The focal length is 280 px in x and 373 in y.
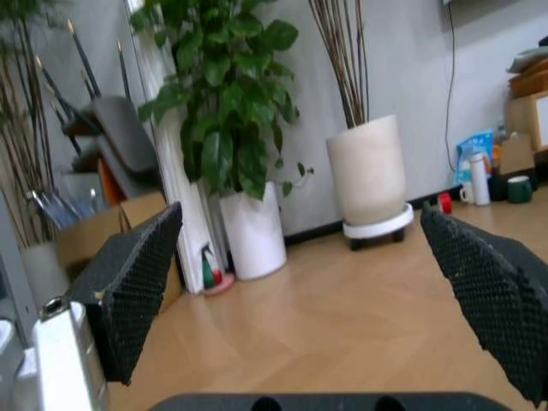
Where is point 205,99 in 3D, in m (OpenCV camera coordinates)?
(-0.405, -0.500, 1.709)

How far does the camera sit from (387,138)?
4.682ft

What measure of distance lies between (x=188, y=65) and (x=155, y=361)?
4.111 feet

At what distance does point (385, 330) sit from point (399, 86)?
1407 mm

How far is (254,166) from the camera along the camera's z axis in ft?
5.159

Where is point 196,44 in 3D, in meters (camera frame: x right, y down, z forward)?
(-0.447, -0.731, 1.645)

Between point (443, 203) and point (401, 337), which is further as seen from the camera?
point (443, 203)

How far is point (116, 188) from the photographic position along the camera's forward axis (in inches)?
79.86

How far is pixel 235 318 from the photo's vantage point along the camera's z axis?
51.18 inches

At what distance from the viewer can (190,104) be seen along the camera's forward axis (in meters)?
1.733

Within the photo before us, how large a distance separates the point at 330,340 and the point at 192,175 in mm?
1212

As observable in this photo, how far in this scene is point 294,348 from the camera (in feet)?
3.078

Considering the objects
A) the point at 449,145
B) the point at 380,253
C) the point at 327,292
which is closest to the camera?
the point at 327,292

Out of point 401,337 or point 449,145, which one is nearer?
point 401,337

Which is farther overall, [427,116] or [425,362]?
[427,116]

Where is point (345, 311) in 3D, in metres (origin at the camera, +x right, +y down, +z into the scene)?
(0.278, 0.292, 1.041)

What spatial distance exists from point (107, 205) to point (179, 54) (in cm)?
99.4

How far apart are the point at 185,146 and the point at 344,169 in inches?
36.91

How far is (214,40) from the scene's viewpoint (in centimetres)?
160.7

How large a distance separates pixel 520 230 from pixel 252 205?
1272 mm

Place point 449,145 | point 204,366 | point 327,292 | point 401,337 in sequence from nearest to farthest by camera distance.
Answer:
1. point 401,337
2. point 204,366
3. point 327,292
4. point 449,145

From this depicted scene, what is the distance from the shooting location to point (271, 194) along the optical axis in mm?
1742

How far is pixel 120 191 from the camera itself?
2.051m
